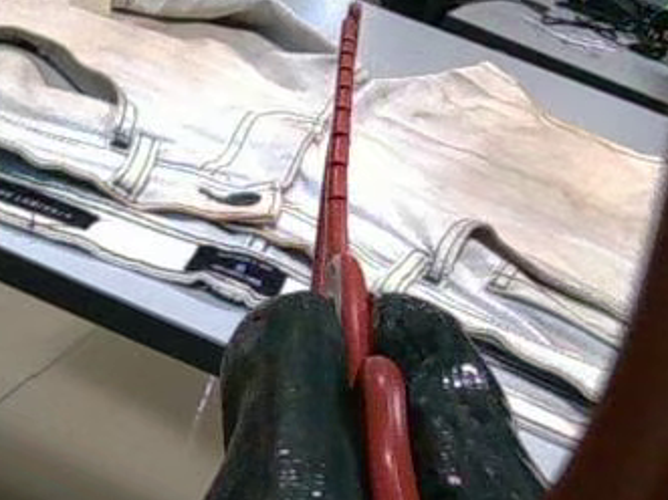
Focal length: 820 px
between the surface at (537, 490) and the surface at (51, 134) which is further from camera the surface at (51, 134)
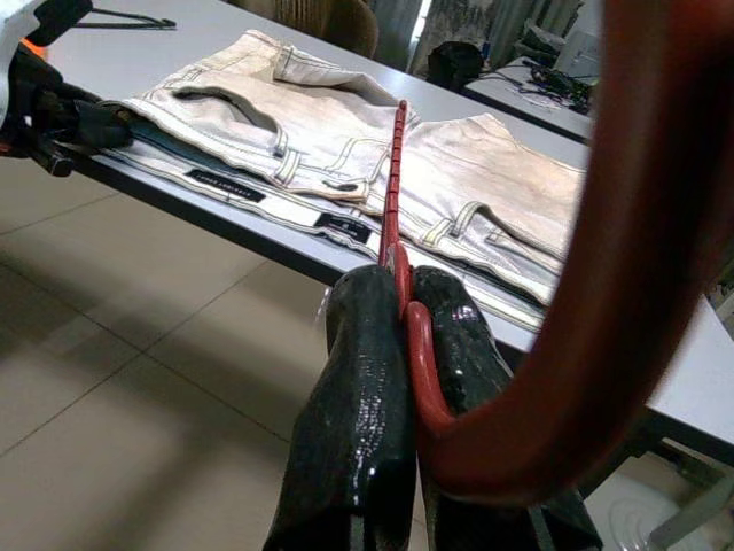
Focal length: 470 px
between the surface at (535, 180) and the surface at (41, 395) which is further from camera the surface at (41, 395)
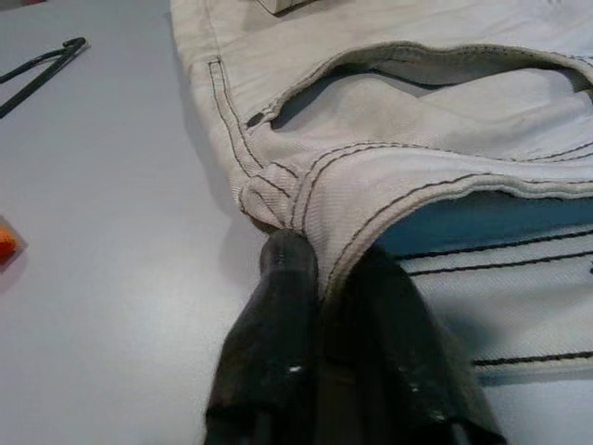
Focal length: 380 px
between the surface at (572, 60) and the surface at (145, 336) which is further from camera the surface at (572, 60)
